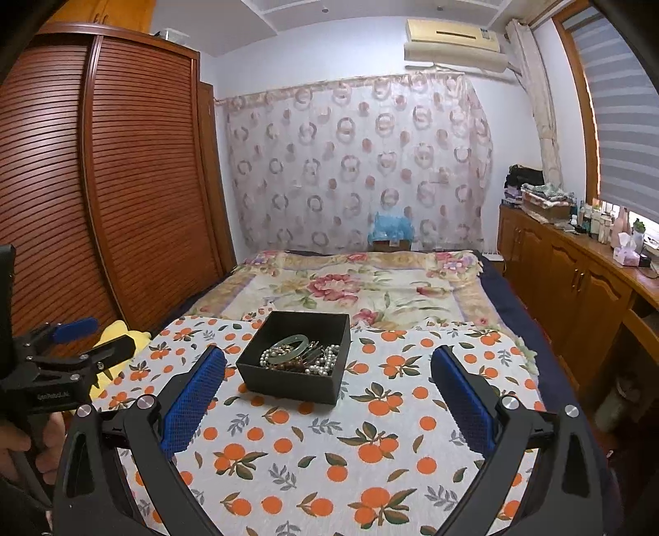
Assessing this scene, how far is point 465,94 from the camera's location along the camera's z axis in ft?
4.712

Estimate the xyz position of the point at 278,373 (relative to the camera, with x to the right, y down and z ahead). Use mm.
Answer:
(-59, 113, 284)

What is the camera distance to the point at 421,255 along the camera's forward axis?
1.406m

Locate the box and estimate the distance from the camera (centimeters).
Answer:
[288, 383], 29.0 centimeters

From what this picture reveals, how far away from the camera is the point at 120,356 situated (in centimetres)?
13.4

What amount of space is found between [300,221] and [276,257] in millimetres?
788

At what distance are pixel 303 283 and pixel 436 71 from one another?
6.481 ft

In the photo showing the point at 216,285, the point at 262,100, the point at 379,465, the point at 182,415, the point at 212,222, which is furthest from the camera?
the point at 262,100

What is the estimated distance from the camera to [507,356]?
1.013 feet

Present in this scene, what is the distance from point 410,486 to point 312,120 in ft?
7.410

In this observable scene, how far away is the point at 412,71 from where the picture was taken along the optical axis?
4.872ft

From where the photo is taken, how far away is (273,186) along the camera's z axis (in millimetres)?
2137

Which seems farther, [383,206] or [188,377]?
[383,206]

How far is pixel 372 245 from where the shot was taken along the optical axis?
6.592 ft

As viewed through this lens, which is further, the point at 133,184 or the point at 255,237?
the point at 255,237

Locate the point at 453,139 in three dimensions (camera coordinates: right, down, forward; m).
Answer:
(1.004, -1.113, 1.642)

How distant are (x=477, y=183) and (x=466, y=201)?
193 mm

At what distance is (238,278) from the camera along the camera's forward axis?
1.302 meters
